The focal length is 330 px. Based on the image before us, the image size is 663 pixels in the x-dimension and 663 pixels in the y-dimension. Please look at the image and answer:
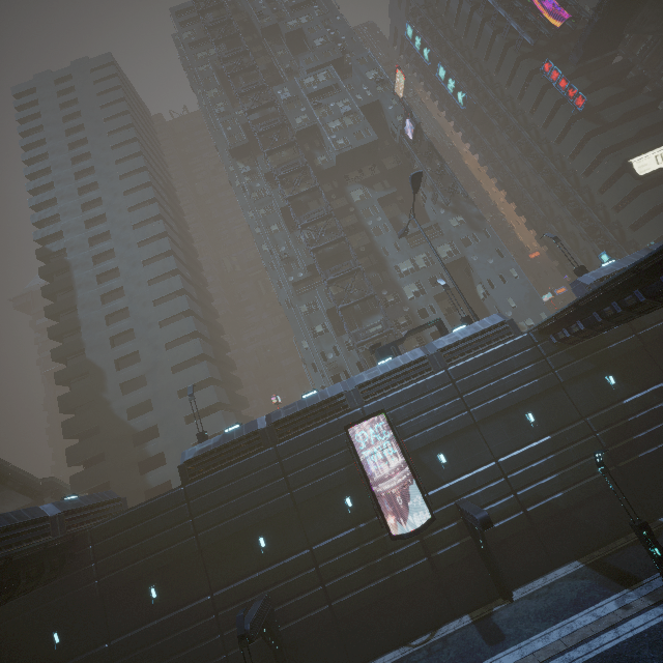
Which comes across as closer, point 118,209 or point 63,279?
point 63,279

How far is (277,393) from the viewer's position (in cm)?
6806

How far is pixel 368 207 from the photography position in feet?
139

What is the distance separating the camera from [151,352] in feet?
126

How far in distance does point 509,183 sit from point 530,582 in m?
58.0

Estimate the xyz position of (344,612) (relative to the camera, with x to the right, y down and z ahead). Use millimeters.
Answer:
(696, 15113, 17812)

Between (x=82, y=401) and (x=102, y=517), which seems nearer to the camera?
(x=102, y=517)

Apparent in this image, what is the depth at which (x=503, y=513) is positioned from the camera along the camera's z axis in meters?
18.7

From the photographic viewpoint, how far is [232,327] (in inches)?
2904

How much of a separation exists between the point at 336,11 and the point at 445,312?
54043 millimetres

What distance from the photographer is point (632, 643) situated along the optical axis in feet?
39.4

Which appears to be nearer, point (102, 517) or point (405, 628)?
point (405, 628)

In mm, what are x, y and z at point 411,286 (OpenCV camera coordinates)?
(9400, -5276, 38812)

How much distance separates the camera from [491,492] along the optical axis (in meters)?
19.1

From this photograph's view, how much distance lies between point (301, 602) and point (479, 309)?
3565 cm

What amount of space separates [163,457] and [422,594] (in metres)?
28.3

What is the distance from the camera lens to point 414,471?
19875mm

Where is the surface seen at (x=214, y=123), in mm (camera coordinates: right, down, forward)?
(-18556, -33071, 52781)

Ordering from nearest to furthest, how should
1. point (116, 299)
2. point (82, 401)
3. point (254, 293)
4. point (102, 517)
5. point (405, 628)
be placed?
point (405, 628)
point (102, 517)
point (82, 401)
point (116, 299)
point (254, 293)

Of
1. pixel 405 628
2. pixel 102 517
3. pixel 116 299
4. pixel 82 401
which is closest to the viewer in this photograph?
pixel 405 628

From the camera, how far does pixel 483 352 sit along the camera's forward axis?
72.1 feet

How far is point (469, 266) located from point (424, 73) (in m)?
47.1

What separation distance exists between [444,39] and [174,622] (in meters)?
76.2
